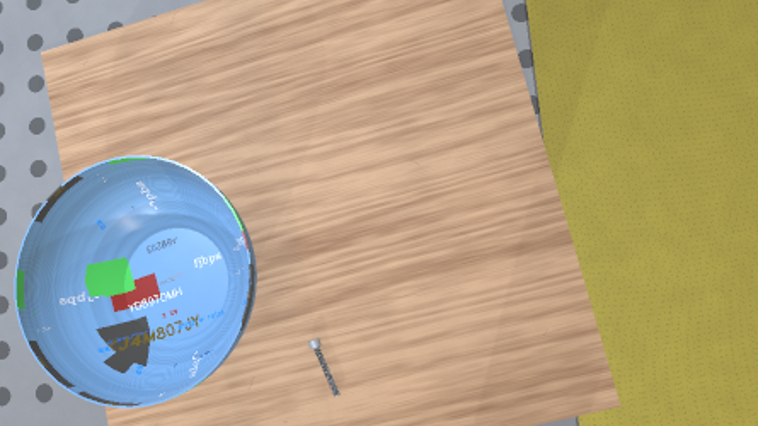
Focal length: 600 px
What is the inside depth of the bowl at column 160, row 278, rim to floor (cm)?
5.8 cm
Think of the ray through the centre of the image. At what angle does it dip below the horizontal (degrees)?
79°
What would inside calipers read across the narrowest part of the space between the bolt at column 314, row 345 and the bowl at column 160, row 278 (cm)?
4.4 cm
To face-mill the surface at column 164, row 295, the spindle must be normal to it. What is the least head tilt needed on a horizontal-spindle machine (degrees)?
90°
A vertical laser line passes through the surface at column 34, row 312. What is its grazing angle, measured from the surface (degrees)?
11°
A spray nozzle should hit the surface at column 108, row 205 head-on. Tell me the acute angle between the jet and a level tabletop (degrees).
34°
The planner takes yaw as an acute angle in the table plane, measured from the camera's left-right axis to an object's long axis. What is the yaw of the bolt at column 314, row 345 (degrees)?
65°
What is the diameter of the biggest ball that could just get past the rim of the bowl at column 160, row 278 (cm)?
14.3 cm
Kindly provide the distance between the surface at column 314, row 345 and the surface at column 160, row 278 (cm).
11.5 cm
